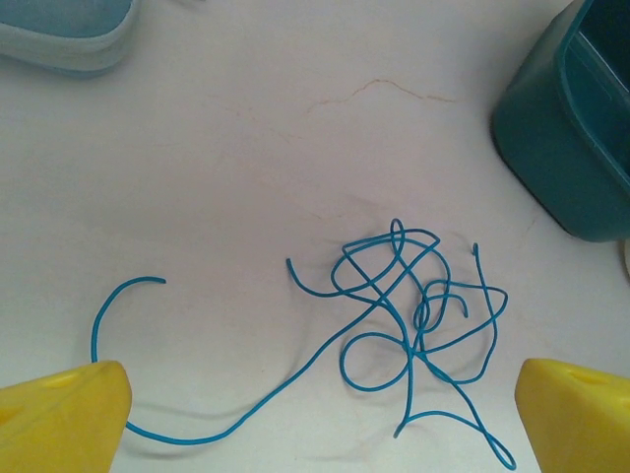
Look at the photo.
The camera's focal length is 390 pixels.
the faint hairline crack at (375, 81) distance along gripper axis = 207 mm
remaining fingertip advance to the blue pouch = 98 mm
pre-approach fingertip alignment for the faint hairline crack at (375, 81) = right by 37 mm / up by 53 mm
left or right from the fingertips to the blue pouch = left
